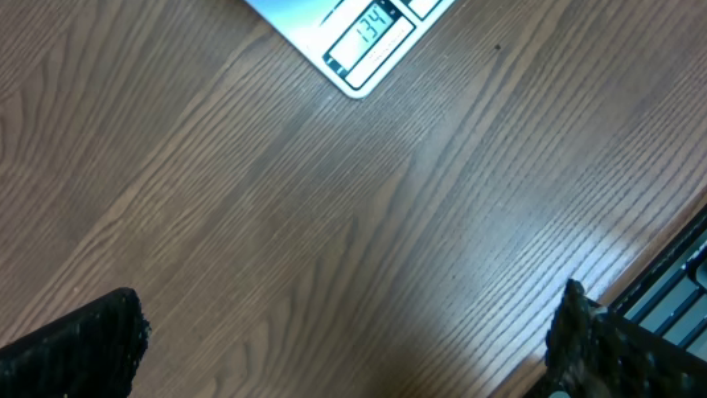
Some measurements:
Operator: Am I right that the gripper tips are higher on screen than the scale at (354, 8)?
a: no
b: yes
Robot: a
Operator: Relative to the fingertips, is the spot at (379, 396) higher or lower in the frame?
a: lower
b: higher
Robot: a
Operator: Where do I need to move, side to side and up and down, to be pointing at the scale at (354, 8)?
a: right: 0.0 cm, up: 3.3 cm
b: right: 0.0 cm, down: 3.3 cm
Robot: a
